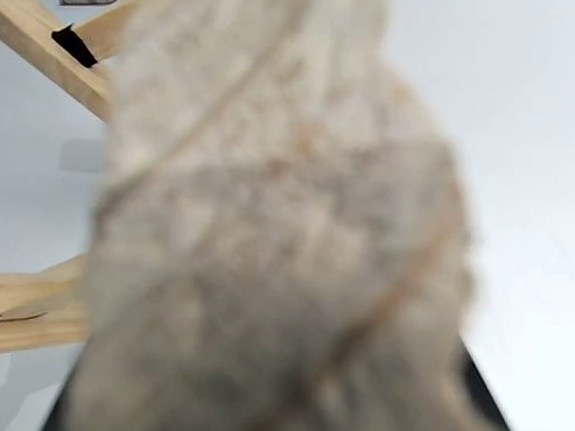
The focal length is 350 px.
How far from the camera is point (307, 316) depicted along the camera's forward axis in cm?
6.1

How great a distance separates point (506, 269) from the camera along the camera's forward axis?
212mm

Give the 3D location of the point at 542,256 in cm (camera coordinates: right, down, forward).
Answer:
(14.2, 2.3, 21.0)

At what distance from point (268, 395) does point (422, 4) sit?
334mm

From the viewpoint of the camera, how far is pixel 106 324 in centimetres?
6.1

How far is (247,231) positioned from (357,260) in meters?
0.023

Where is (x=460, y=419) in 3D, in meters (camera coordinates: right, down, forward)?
(0.023, 0.027, 0.050)

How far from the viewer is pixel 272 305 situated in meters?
0.061

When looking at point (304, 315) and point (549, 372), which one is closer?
point (304, 315)

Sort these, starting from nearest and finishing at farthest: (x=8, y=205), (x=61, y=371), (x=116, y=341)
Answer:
(x=116, y=341) < (x=61, y=371) < (x=8, y=205)

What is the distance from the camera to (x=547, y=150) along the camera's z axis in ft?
0.757

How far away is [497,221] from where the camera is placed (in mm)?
222

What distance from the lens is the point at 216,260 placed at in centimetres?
6.8

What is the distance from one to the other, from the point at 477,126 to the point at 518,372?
0.151 m

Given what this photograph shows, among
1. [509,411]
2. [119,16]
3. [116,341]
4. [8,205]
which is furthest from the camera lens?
[8,205]

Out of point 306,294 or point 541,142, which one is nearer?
point 306,294

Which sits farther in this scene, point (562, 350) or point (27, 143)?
point (27, 143)

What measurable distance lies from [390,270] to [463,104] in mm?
223

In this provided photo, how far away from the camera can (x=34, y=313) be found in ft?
0.335

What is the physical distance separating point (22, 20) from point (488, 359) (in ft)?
0.821

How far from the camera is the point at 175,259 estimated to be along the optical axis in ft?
0.227

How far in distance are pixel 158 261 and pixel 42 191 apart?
0.342 m

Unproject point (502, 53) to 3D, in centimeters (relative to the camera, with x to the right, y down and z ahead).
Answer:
(15.1, -11.5, 26.3)
